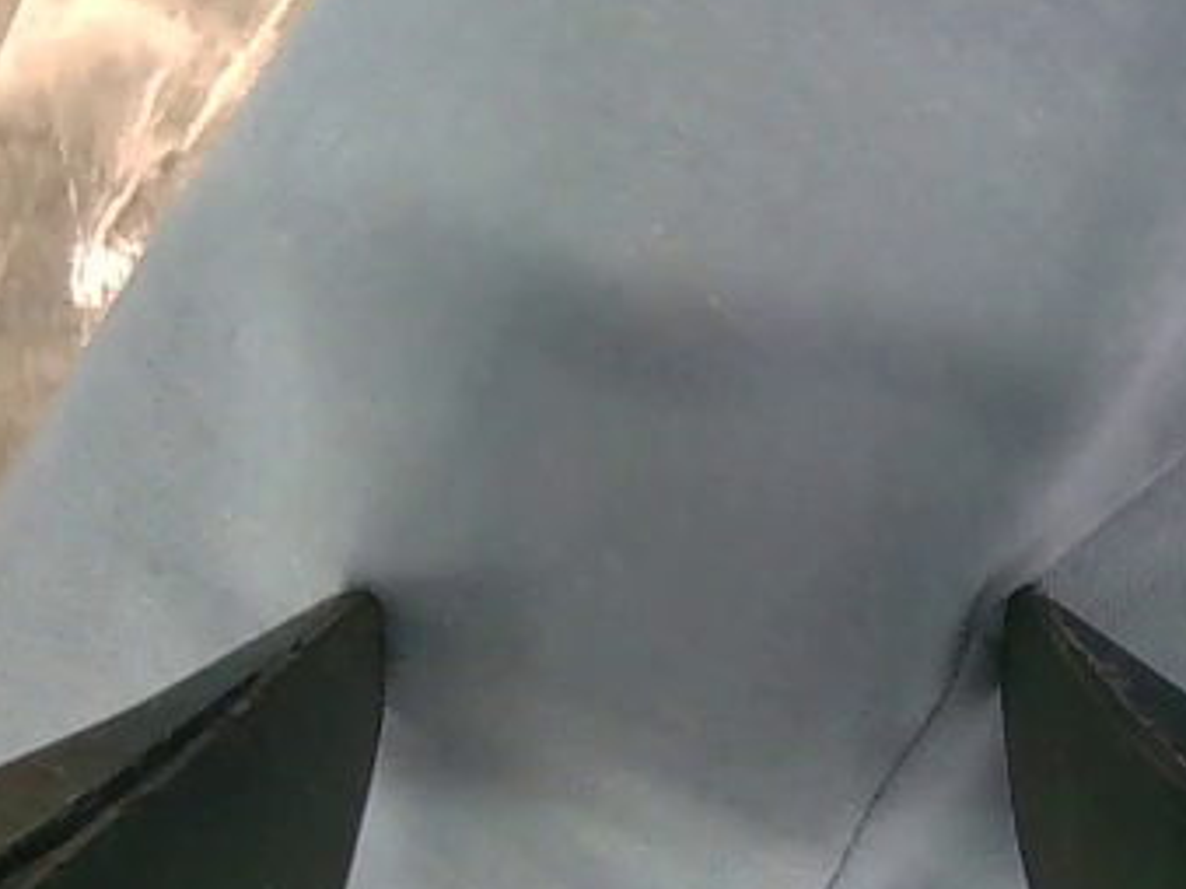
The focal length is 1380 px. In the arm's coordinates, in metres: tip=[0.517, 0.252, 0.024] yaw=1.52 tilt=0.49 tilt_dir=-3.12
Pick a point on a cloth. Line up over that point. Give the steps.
Cloth: at (1163, 117)
Spot straight below the gripper: (688, 607)
Error right in the picture ≈ 0.046 m
Error up in the picture ≈ 0.054 m
Picture right, in the arm's axes = (cos(yaw), sin(yaw)) = (cos(1.52), sin(1.52)) = (0.051, 0.999)
Picture up, in the arm's axes = (-sin(yaw), cos(yaw)) = (-0.999, 0.051)
Move = error right * picture right + error up * picture up = 0.046 * (0.051, 0.999) + 0.054 * (-0.999, 0.051) = (-0.052, 0.049) m
New position = tip + move = (0.517, 0.252) + (-0.052, 0.049) = (0.465, 0.301) m
Distance to move = sqrt((-0.052)^2 + 0.049^2) = 0.071 m
Lined up before moving (within 0.02 m)? 0.071 >= 0.02, so no
